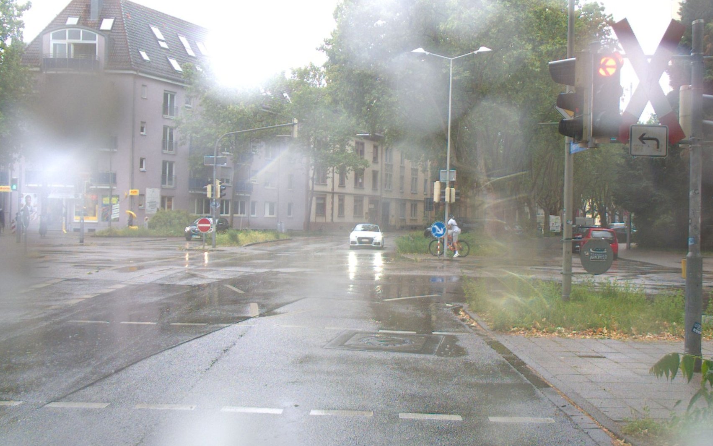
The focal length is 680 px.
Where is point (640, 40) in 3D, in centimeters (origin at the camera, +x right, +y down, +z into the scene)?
(294, -180, 698)

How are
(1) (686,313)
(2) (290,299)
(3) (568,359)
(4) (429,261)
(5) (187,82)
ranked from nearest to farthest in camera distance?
(3) (568,359)
(1) (686,313)
(2) (290,299)
(4) (429,261)
(5) (187,82)

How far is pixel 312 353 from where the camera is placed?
7463 mm

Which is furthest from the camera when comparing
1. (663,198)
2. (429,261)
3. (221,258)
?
(663,198)

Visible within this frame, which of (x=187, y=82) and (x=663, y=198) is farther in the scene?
(x=187, y=82)

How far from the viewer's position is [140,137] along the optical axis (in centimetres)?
5342

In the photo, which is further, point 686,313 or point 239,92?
point 239,92

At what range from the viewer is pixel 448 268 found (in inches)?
1087

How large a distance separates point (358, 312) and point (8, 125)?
118 feet

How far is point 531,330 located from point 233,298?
73.1ft

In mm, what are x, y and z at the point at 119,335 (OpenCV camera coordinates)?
(-18440, 8285, 52805)

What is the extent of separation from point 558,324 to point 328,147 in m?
55.4

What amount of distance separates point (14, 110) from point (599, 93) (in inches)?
1458

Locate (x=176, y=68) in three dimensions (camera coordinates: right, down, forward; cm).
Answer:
(-1543, -1262, 5796)

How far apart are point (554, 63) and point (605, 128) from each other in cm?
86

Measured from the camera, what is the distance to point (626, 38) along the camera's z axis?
695 cm

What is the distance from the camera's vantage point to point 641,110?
696cm

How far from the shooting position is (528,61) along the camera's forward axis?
7.18 meters

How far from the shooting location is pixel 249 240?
37.3 metres

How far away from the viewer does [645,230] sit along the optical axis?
45338 millimetres

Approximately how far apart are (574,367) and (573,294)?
4401 millimetres

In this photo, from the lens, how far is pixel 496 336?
28.9 feet

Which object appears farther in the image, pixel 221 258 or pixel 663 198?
pixel 663 198
